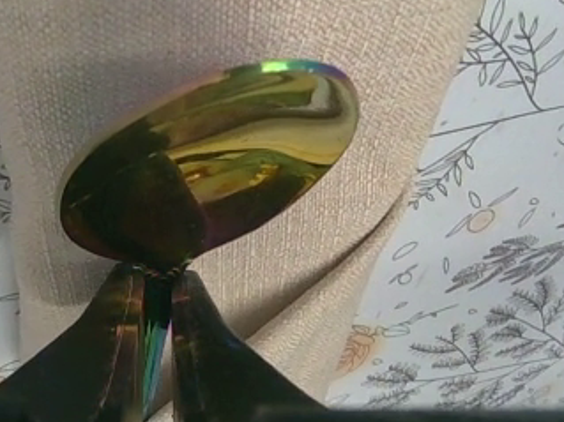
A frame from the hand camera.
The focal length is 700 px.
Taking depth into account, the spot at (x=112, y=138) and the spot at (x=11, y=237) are 0.061 m apart.
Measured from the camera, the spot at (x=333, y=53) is 0.116 m away.
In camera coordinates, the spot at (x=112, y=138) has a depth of 0.100 m.
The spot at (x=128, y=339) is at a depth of 0.101 m.
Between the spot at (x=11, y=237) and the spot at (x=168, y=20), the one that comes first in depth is the spot at (x=168, y=20).
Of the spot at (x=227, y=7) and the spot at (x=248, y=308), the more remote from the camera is the spot at (x=248, y=308).
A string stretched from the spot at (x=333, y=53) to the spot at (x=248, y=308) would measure 0.072 m.
